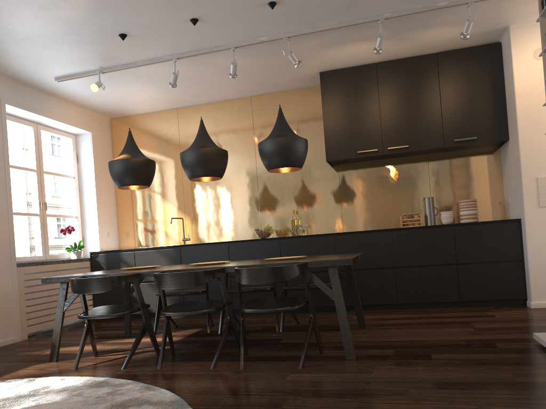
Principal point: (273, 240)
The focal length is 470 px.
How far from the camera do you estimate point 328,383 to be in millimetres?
2679

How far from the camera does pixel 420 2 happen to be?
4041 mm

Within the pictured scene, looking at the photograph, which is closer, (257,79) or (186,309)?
(186,309)

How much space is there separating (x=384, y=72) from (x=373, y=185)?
51.9 inches

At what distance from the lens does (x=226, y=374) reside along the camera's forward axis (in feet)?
9.90

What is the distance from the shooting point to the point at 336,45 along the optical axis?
15.8 ft

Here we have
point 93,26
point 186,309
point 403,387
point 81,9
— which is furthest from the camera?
point 93,26

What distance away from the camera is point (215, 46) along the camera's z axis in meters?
4.62

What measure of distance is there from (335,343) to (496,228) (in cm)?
232

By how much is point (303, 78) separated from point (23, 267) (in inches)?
150

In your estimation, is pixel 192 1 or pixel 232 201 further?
pixel 232 201

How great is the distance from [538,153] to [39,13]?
4.63 m

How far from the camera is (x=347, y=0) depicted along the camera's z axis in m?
3.92

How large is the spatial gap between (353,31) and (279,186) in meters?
2.19

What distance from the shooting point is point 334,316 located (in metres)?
5.03

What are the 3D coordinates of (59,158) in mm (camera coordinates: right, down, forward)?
(-22193, -8444, 49124)

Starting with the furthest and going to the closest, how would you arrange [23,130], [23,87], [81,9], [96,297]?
[23,130] → [96,297] → [23,87] → [81,9]

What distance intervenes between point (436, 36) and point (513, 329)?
2974mm

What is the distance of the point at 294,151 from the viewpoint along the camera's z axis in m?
3.69

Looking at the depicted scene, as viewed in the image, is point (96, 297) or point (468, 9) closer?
point (468, 9)

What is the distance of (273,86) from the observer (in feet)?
19.3

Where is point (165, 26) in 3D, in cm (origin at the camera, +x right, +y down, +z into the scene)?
(-94, -187, 414)

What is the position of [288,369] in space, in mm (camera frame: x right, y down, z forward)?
(98, 834, 3036)
